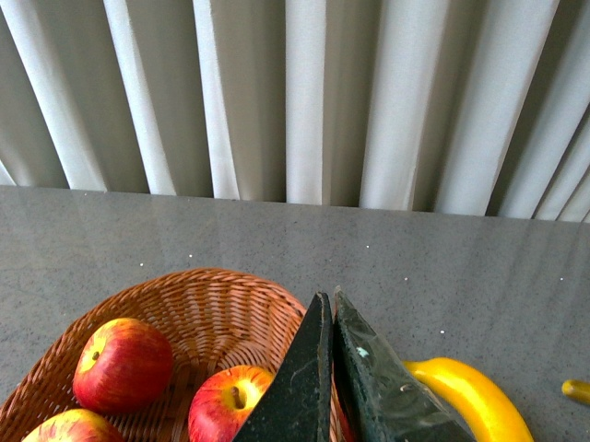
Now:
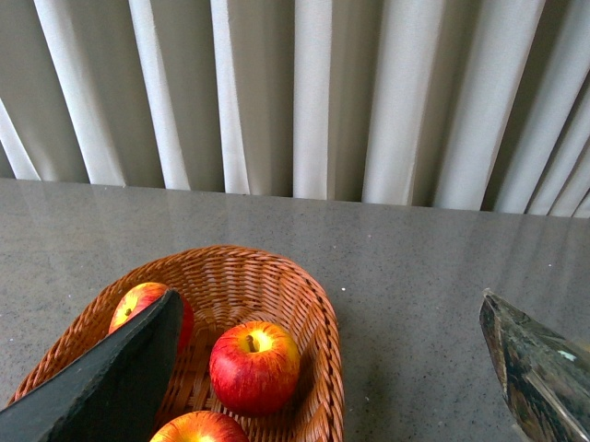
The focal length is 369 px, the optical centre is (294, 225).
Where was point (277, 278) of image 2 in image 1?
[267, 306]
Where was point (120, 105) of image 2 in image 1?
[97, 105]
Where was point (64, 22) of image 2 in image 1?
[27, 14]
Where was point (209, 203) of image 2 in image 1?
[196, 211]
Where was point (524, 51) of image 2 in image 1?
[537, 45]
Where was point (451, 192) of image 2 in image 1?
[454, 196]
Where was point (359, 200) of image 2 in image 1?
[357, 205]
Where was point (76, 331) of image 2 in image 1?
[35, 379]
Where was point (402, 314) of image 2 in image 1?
[404, 340]
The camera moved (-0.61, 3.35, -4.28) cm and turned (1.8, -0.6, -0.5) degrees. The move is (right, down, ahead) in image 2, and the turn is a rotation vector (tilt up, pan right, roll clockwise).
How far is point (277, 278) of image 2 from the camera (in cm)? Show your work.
In image 1: (267, 306)
Lens distortion: small
Without the rotation = (267, 306) rotated by (-1.8, 0.6, 0.5) degrees = (270, 318)
Shift in y = 318 - 278 = 40 px
Pixels from centre = 318 - 225 = 93 px
Depth = (focal length * move down - pixels from centre * move ahead) / shift = (369 * 3.35 - 93 * (-4.28)) / 40 = (1236.15 - (-398.04)) / 40 = 1634.19 / 40 = 40.9 cm
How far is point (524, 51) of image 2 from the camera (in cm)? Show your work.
In image 1: (537, 45)
Lens distortion: small
Without the rotation = (537, 45) rotated by (-1.8, 0.6, 0.5) degrees = (540, 60)
Shift in x = 540 - 524 = 16 px
Pixels from centre = 540 - 294 = 246 px
Depth = (focal length * move right - pixels from centre * move ahead) / shift = (369 * (-0.61) - 246 * (-4.28)) / 16 = (-225.09 - (-1052.88)) / 16 = 827.79 / 16 = 51.7 cm
